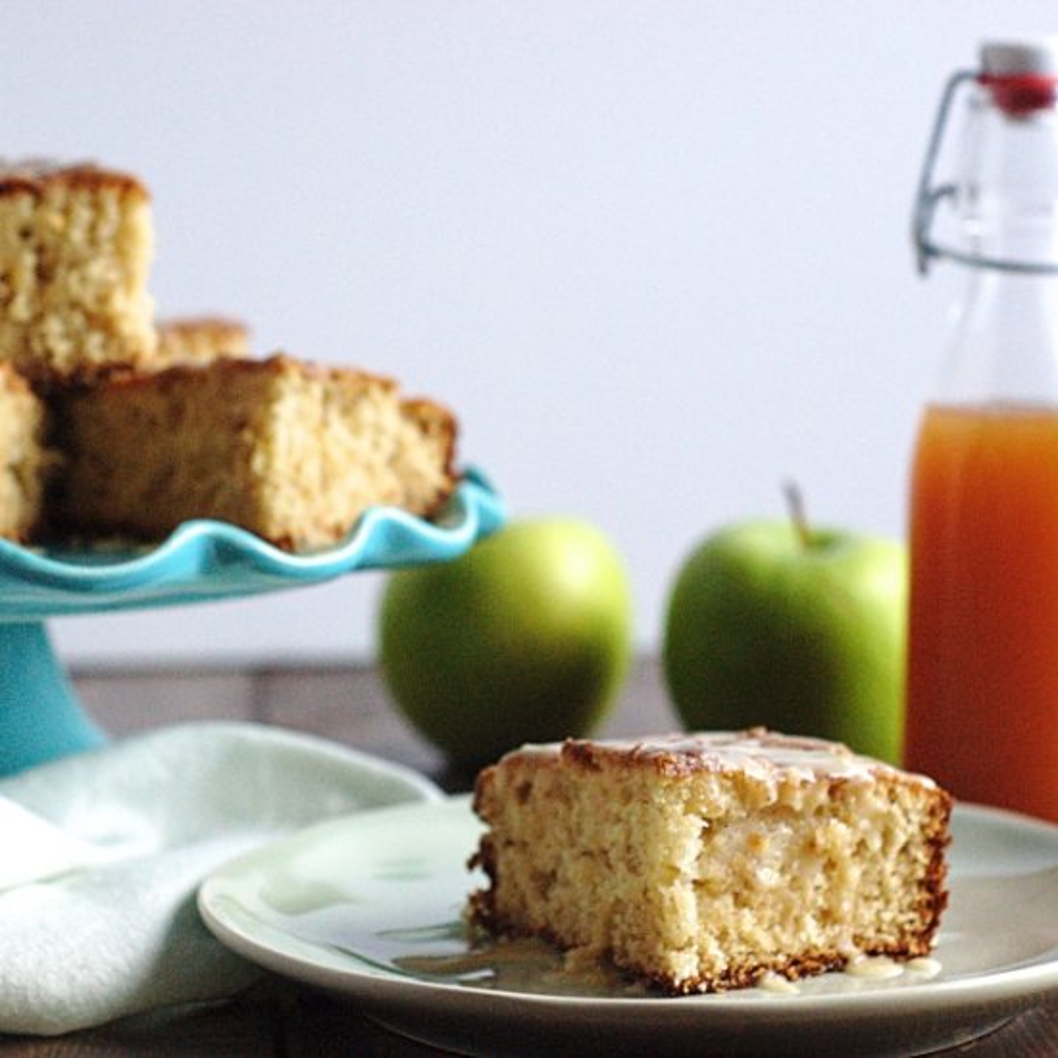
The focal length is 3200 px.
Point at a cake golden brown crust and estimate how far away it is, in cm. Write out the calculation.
Location: (712, 856)
Edge pixels: (478, 849), (943, 864)
Size in pixels = √((943 - 478)² + (864 - 849)²) = 465 px
Physical size ≈ 9.4 cm
Depth = focal length · physical size / size in pixels = 3200 · 9.4 / 465 = 64.7 cm
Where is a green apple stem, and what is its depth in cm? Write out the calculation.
Location: (797, 512)
Edge pixels: (789, 481), (806, 549)
Size in pixels = √((806 - 789)² + (549 - 481)²) = 70 px
Physical size ≈ 2.0 cm
Depth = focal length · physical size / size in pixels = 3200 · 2.0 / 70 = 91.4 cm
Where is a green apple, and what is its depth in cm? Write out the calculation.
Location: (508, 639)
Edge pixels: (397, 703), (626, 574)
Size in pixels = √((626 - 397)² + (703 - 574)²) = 263 px
Physical size ≈ 7.6 cm
Depth = focal length · physical size / size in pixels = 3200 · 7.6 / 263 = 92.5 cm
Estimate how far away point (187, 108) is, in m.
1.14
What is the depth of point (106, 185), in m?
0.78
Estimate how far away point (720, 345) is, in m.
1.21
